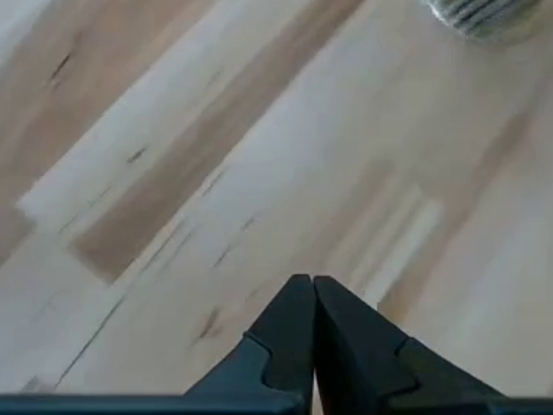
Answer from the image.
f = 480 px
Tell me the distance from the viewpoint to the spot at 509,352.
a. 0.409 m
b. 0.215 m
b. 0.215 m
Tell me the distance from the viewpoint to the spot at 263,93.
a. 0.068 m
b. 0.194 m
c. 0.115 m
b. 0.194 m
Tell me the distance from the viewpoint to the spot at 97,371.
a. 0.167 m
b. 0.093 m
a. 0.167 m
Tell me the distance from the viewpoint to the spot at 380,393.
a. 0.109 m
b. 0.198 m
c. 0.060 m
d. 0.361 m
c. 0.060 m
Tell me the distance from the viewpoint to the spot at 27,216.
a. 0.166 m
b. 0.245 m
a. 0.166 m
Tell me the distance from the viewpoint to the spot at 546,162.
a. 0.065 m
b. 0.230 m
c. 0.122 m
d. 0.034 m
b. 0.230 m
